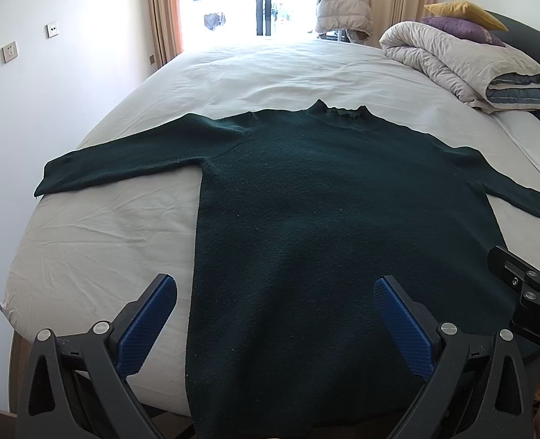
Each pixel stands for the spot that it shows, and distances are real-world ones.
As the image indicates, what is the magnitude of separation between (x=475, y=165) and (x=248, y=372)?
544 millimetres

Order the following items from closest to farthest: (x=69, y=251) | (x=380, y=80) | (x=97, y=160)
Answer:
(x=69, y=251)
(x=97, y=160)
(x=380, y=80)

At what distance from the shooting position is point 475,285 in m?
0.213

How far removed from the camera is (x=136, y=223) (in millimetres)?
281

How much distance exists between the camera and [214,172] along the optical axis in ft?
1.069

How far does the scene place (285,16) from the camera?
2.661 m

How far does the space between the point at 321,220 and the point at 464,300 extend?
0.673ft

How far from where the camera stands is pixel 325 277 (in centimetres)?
23.4

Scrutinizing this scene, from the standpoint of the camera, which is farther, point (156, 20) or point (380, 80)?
point (156, 20)

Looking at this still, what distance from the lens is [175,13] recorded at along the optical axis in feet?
5.286

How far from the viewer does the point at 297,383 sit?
0.560 ft

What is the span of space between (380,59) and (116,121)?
1.290 m

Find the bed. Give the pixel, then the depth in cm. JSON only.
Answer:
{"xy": [99, 245], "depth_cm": 25.6}

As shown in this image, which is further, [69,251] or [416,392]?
[69,251]

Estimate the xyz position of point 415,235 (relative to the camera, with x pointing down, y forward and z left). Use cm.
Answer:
(2.1, 26.4, -18.2)

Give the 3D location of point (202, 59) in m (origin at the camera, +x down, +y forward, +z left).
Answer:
(-0.671, 0.833, 0.292)

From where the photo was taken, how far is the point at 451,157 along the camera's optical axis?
1.235ft

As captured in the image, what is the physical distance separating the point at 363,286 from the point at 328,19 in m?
2.359
